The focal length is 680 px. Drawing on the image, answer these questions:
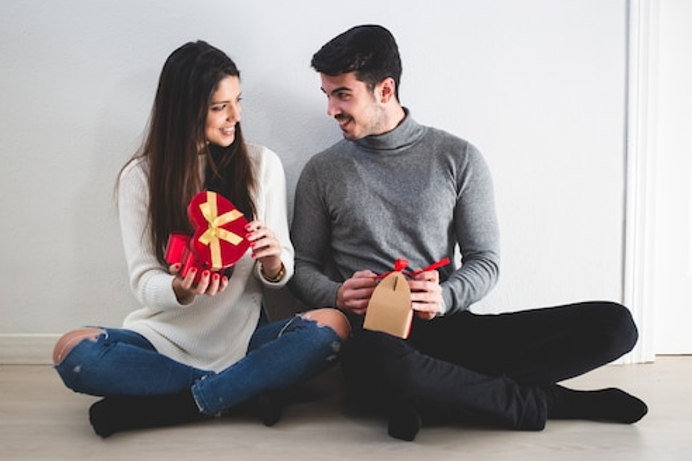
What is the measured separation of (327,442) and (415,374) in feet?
0.74

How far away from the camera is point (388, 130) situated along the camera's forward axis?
167cm

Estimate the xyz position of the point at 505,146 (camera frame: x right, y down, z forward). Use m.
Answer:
(0.43, -0.23, 1.84)

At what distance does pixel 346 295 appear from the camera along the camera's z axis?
5.04ft

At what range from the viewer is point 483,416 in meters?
1.38

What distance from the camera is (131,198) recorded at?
1573mm

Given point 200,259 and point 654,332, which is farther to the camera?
point 654,332

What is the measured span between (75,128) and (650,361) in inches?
67.5

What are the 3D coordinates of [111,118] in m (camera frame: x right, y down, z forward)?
(-0.64, -0.31, 1.82)

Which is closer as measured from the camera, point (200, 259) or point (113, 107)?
point (200, 259)

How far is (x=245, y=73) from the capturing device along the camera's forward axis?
1809 mm

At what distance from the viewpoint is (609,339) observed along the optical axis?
1450 millimetres

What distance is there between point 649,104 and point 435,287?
84cm

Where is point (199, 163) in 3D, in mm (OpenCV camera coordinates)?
(-349, -159, 1589)

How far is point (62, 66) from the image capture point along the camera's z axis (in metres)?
1.80

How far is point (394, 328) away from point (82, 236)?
3.16 feet

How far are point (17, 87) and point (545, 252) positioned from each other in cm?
151

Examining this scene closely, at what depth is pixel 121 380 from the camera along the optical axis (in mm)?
1411

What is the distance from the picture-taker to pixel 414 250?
5.48ft

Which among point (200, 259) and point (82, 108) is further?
point (82, 108)

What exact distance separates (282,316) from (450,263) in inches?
19.1
